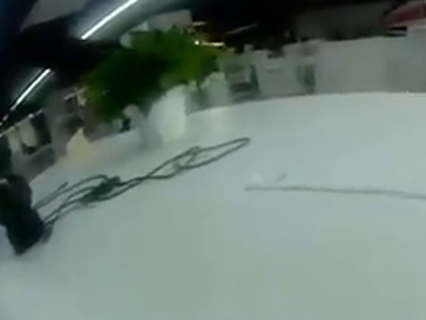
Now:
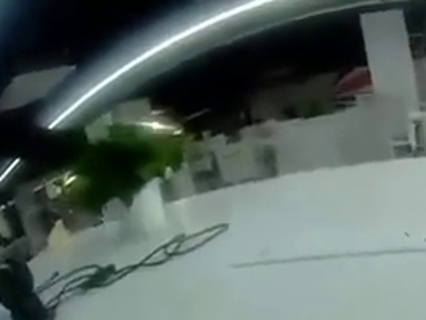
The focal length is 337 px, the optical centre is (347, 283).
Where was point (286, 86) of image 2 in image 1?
[336, 9]
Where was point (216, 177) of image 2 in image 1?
[255, 90]
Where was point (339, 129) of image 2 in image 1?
[387, 55]
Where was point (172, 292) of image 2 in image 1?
[171, 213]
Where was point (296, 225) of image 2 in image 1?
[324, 148]
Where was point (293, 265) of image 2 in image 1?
[312, 195]
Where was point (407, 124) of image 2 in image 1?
out of view
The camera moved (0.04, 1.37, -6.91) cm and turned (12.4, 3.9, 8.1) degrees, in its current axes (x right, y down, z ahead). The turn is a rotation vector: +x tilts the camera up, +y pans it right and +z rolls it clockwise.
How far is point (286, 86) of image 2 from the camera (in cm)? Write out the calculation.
Same point in image 1: (336, 9)
Lens distortion: too large to triangulate
Depth by eye: about 414.7 cm
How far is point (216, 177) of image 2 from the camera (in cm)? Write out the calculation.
Same point in image 1: (255, 90)
Lens distortion: too large to triangulate
Depth by eye: about 429.4 cm
